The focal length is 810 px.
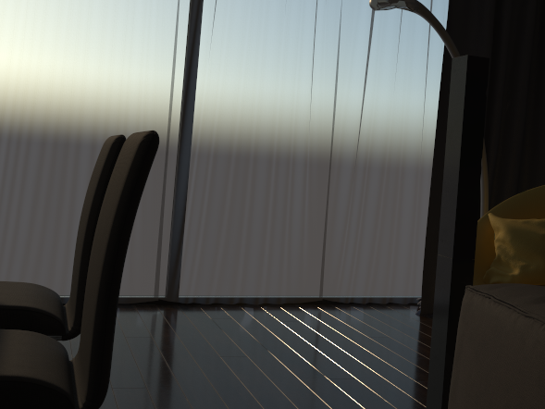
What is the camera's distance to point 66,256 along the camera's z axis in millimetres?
4905

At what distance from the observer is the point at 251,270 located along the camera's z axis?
529 cm

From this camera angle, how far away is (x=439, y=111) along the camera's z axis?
526 cm

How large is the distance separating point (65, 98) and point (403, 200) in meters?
2.35

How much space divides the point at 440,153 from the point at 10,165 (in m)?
2.64

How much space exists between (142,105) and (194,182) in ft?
1.88

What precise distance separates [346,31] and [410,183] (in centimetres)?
115

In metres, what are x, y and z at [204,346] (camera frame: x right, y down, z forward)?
(-0.33, 0.69, 4.09)

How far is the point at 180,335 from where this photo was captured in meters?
4.30

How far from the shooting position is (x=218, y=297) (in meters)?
5.24

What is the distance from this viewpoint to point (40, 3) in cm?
471

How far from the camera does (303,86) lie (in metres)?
5.32

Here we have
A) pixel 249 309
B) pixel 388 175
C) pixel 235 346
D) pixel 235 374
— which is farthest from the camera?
pixel 388 175

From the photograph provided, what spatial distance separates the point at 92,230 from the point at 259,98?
10.1 ft

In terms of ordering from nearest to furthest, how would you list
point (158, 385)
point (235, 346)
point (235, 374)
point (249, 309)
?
point (158, 385), point (235, 374), point (235, 346), point (249, 309)

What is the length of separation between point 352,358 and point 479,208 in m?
1.95

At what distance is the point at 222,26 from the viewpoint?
16.7 ft

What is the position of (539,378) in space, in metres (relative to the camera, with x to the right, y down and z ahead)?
(0.49, 0.32, 1.49)

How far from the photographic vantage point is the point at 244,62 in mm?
5165

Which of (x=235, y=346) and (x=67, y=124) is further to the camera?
(x=67, y=124)

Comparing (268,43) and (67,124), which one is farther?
(268,43)

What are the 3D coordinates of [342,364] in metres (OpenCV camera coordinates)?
(0.33, 0.75, 3.89)

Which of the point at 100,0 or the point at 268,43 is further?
the point at 268,43
